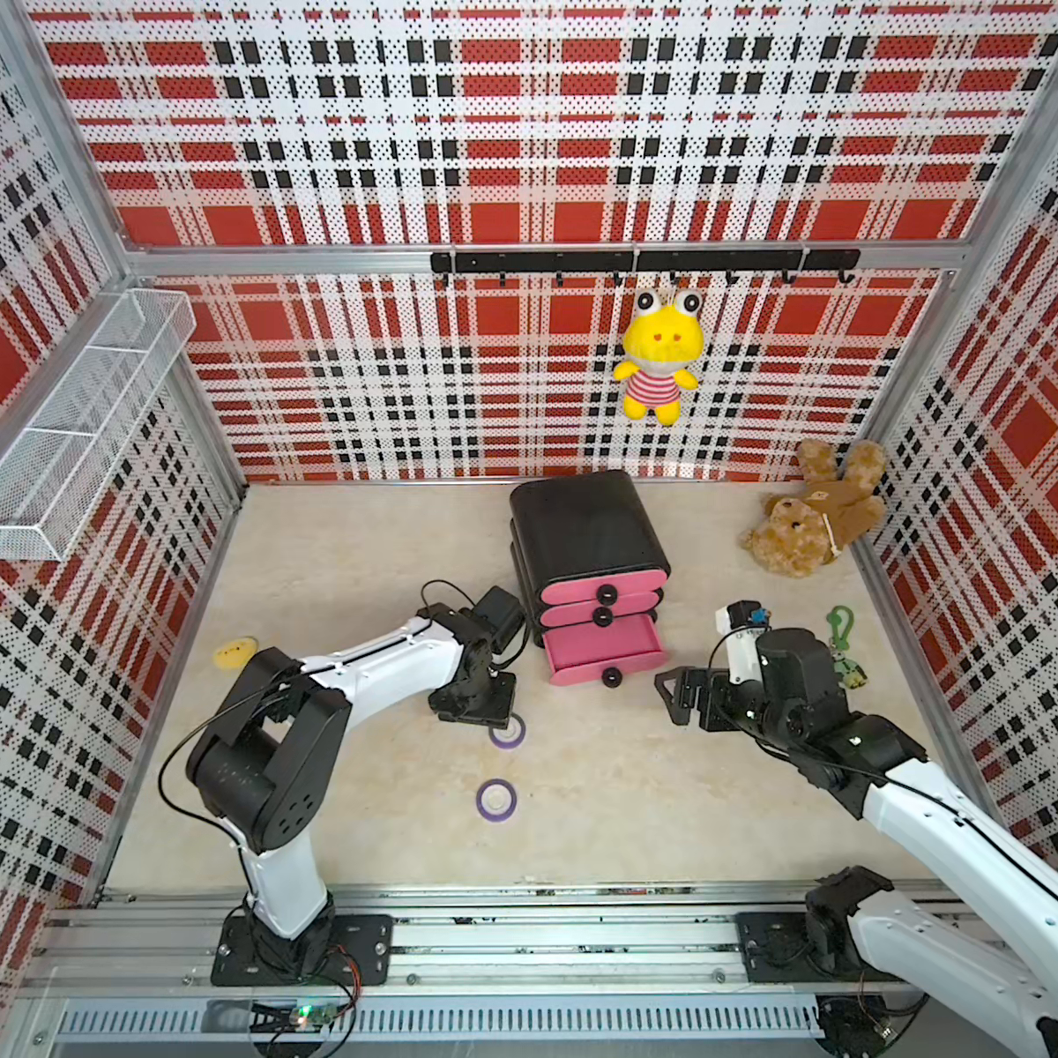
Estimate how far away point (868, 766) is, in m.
0.551
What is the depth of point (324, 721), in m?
0.474
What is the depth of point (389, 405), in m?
1.158
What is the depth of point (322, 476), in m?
1.248
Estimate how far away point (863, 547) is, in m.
1.199
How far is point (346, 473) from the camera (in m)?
1.283
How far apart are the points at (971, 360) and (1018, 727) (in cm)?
52.2
